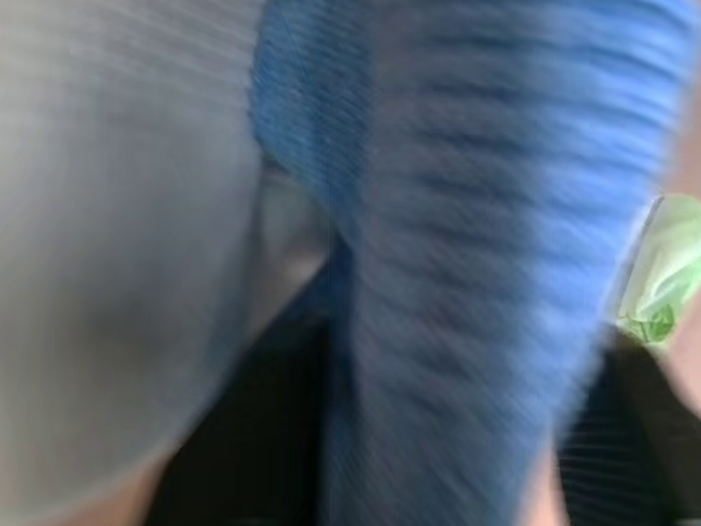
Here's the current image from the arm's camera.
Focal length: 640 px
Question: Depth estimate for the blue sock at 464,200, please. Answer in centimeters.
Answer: 5.5

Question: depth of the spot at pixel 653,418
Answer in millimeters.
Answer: 64

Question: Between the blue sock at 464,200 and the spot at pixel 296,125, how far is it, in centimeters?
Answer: 4.0

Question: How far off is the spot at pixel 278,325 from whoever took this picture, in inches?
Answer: 3.2

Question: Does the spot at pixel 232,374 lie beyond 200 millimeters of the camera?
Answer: No.

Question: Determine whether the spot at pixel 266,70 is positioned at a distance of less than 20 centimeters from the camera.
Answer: Yes.

